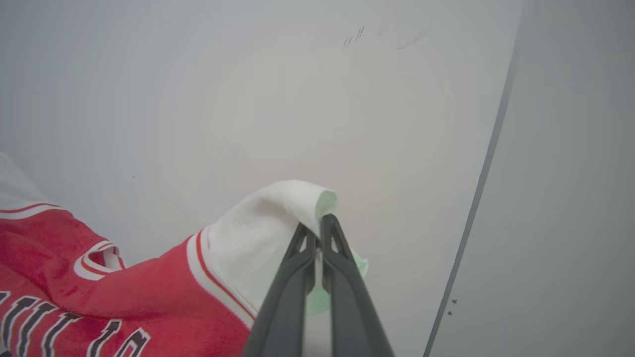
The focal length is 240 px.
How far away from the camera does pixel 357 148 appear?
0.400m

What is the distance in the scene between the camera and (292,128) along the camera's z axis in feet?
1.333

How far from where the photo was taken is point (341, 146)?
401mm

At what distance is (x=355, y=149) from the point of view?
15.76 inches

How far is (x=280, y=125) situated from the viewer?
40.8 centimetres

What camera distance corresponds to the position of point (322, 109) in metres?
0.397
